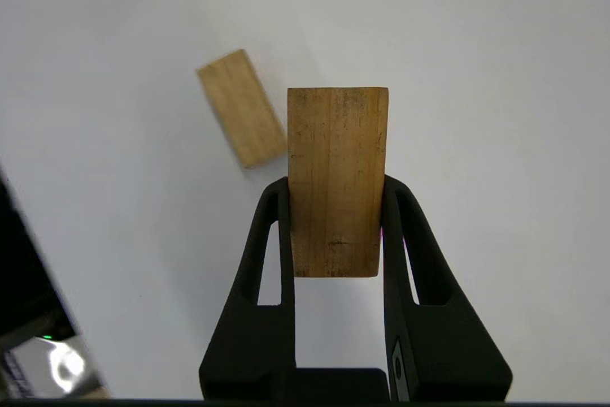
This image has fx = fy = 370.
**Question:** Estimate the distance from the camera to the rectangular block.
(A) 259 mm
(B) 179 mm
(C) 124 mm
**Answer:** (C)

**Question:** What's the grasp width for the rectangular block?
(A) 33 mm
(B) 21 mm
**Answer:** (A)

**Question:** Measure longest side of the rectangular block.
(A) 42 mm
(B) 66 mm
(C) 26 mm
(D) 105 mm
**Answer:** (B)

